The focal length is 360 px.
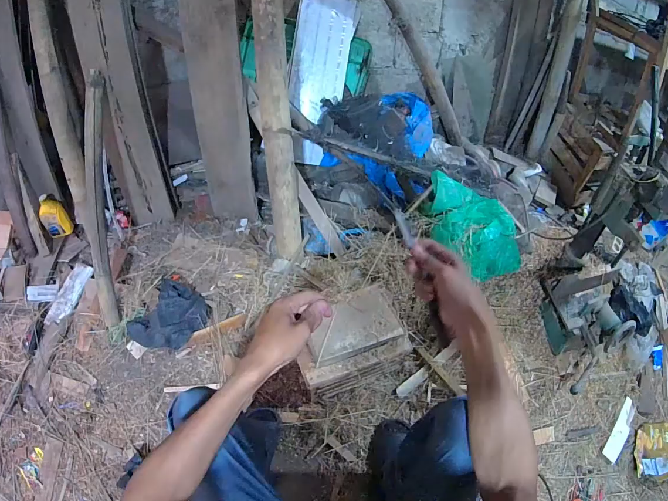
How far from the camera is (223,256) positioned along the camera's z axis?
1.169m

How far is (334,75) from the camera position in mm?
1247

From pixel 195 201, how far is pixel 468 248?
3.279ft

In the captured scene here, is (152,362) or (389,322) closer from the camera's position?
(389,322)

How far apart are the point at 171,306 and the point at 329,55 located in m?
1.029

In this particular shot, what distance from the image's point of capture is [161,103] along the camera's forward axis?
1247 mm

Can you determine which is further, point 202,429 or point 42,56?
point 42,56

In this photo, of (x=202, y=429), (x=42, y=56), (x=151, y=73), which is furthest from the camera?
(x=151, y=73)

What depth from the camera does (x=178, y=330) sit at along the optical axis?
3.055 ft

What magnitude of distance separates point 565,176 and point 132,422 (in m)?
1.989

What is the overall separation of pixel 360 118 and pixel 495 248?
0.604 m

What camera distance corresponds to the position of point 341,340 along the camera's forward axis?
76.9cm

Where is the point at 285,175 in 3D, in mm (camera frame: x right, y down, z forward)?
(-134, -209, 986)

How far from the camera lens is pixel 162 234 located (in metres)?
1.211

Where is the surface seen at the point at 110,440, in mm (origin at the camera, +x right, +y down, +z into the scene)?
(-590, 525, 740)

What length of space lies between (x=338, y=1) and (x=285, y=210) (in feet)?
2.826

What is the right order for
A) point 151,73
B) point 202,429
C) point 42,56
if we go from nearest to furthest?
point 202,429, point 42,56, point 151,73

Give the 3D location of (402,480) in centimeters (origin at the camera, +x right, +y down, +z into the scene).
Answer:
(16.5, 52.3, 69.5)

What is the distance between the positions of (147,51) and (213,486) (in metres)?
1.444

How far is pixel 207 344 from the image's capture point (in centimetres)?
95.3

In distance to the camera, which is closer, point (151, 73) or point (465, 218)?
point (465, 218)

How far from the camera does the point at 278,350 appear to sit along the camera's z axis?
374 millimetres

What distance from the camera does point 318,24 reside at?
116.9cm
